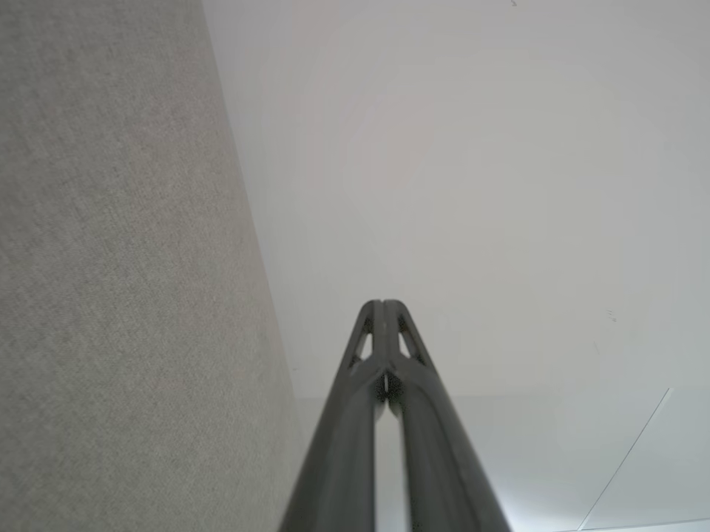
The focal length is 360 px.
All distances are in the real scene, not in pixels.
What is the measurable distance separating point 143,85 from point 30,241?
12.5 cm

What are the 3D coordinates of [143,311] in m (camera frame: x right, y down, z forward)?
(-0.123, 0.026, 0.225)

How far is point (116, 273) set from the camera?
0.668 feet

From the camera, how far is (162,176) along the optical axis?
246 mm

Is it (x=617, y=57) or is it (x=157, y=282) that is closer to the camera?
(x=157, y=282)

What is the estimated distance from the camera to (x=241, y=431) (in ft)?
1.171

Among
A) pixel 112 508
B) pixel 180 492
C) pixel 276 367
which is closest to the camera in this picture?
pixel 112 508

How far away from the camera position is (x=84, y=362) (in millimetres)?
183

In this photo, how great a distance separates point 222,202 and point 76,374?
0.191m

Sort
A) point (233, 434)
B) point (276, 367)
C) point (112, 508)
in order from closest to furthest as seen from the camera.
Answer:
point (112, 508) → point (233, 434) → point (276, 367)

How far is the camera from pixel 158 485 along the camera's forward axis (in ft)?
0.778

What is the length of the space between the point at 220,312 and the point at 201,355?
0.044 m

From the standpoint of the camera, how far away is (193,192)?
0.933ft

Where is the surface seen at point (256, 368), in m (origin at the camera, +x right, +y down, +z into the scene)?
(-0.103, 0.107, 0.399)

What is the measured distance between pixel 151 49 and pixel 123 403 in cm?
21.7

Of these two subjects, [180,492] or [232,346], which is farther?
[232,346]

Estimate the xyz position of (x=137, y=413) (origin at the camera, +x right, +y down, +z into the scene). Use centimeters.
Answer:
(-12.3, 8.4, 21.9)

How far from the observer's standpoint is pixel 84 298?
0.184 m

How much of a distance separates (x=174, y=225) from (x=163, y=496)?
0.571 feet

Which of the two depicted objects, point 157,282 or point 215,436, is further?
point 215,436

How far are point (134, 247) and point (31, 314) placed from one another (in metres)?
0.068

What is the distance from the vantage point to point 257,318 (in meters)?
0.414

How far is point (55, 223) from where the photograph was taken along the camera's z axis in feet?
0.557
